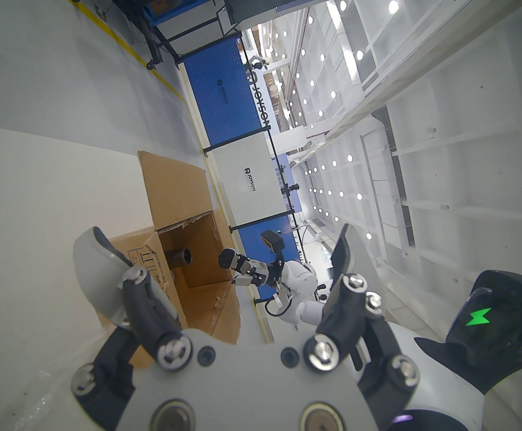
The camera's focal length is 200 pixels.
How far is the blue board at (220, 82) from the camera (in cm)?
319.1
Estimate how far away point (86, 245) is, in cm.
8.4
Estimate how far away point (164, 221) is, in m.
0.313
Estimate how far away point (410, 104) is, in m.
3.896
